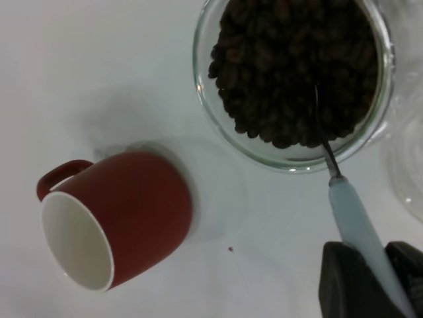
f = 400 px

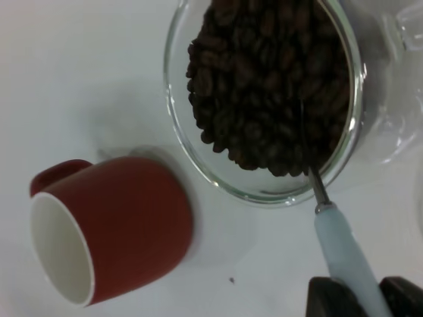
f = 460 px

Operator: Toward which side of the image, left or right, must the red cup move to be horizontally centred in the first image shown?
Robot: right
